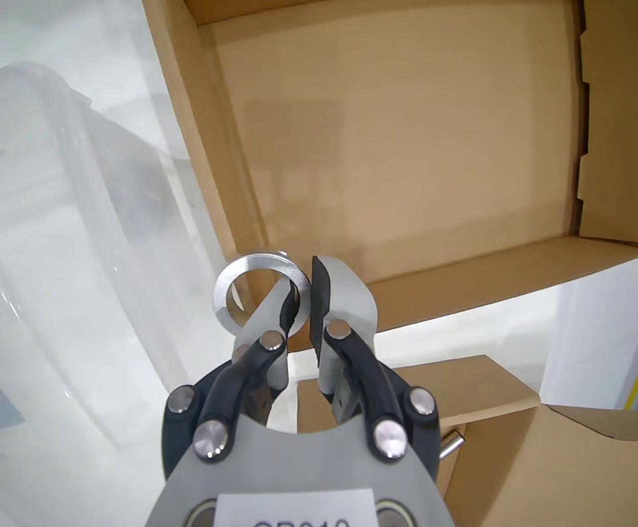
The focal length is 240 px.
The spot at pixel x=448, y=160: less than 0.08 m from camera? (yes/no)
no
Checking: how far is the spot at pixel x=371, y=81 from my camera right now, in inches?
6.5 in
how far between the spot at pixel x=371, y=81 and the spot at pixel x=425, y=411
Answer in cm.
20.2 cm
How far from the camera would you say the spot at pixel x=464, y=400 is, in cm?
19.6 cm
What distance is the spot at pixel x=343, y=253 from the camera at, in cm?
20.5 cm
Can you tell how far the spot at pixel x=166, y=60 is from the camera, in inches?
3.7 in
